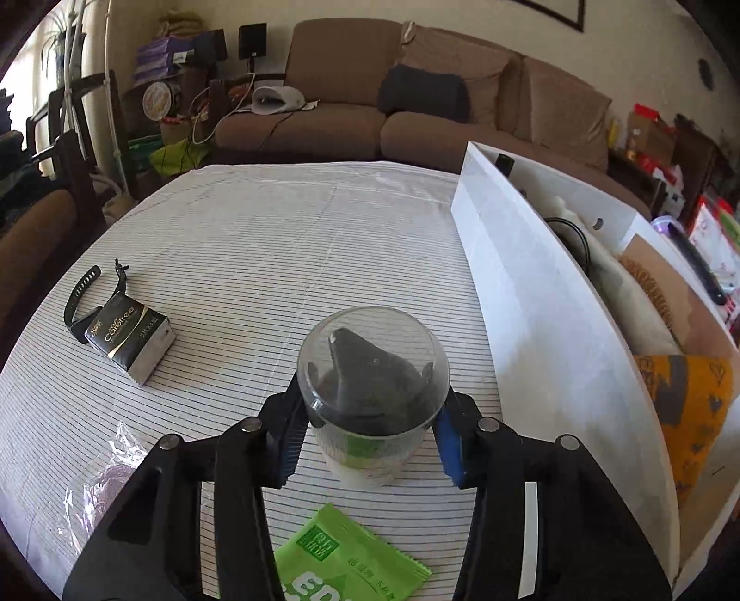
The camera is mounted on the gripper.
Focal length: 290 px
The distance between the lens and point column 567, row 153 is 102.9 cm.
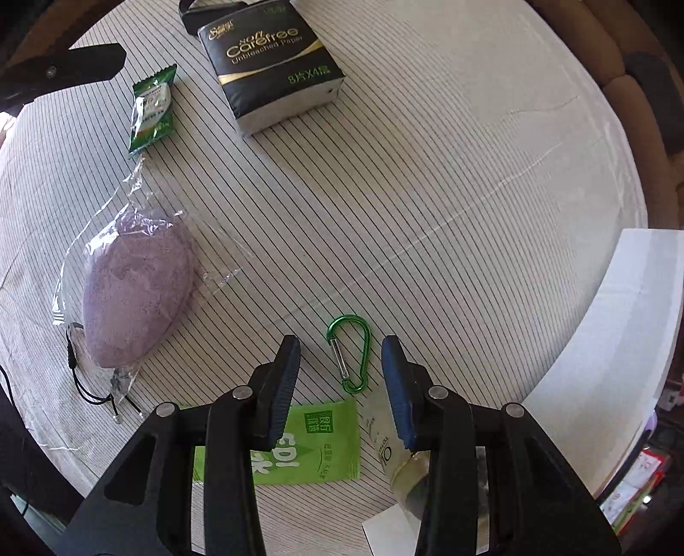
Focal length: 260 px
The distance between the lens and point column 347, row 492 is 14.5 cm.
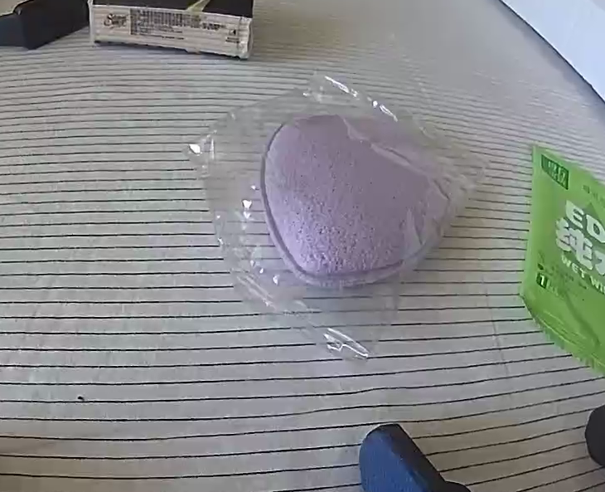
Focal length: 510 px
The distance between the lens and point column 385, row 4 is 32.1 cm.
